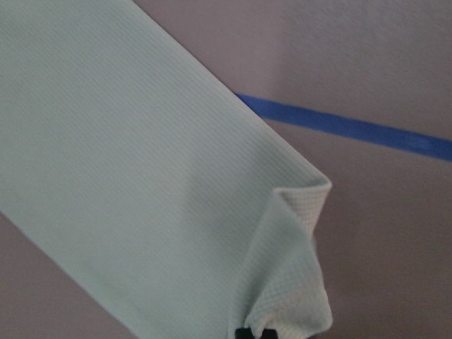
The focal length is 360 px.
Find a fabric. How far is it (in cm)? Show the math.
Position in the image: (125, 161)
Opposite edges: (51, 257), (214, 77)
Apparent span = sqrt((214 - 51)**2 + (257 - 77)**2) = 243 px
Real span ~ 14.4 cm
Distance = focal length * real span / apparent span = 360 * 14.4 / 243 = 21.3 cm
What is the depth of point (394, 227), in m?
0.183
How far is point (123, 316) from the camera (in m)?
0.206
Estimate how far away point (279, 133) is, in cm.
19.7
